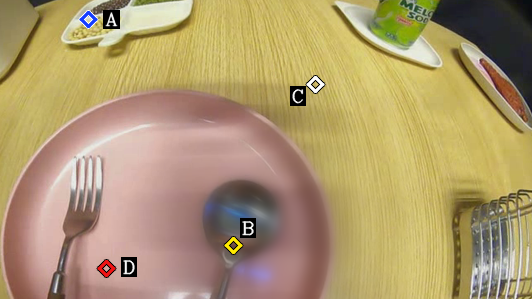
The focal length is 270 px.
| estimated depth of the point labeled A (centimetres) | 26.3 |
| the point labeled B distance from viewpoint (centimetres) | 14.4 |
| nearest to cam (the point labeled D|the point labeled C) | point labeled D |
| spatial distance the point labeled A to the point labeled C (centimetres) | 29.2 |
